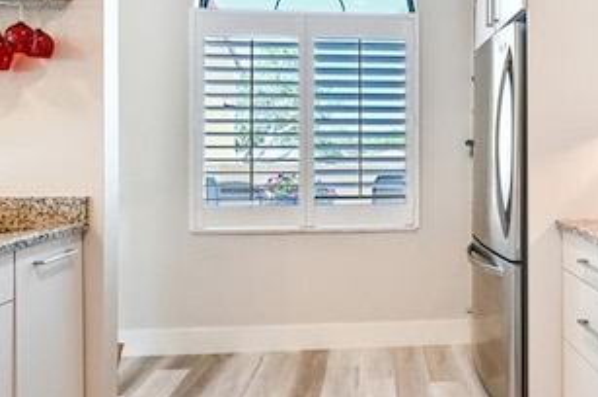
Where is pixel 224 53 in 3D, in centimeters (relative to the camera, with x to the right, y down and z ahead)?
(-40, -84, 320)

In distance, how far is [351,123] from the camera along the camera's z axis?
3157mm

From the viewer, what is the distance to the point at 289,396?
2707mm

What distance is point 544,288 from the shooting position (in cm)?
201

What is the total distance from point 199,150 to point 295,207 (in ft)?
2.06

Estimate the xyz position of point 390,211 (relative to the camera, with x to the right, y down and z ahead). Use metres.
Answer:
(0.55, 0.07, 3.18)

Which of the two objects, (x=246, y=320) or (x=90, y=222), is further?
(x=246, y=320)

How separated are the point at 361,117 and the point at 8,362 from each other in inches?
77.2

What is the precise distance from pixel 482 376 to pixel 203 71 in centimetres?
223

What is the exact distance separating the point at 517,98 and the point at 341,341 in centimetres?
184

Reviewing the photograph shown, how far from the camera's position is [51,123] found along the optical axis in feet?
7.73

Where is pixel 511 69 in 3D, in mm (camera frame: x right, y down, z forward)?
(864, -529, 2045)

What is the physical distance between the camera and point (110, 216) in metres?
2.42

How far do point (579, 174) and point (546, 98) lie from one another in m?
0.33

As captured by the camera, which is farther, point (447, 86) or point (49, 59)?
point (447, 86)

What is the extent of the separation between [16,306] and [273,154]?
61.5 inches

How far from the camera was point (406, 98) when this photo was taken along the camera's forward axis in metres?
3.09

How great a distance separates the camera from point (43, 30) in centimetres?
233

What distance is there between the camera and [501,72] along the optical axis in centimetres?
215

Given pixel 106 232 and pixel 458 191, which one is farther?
pixel 458 191

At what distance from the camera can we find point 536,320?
6.66 feet
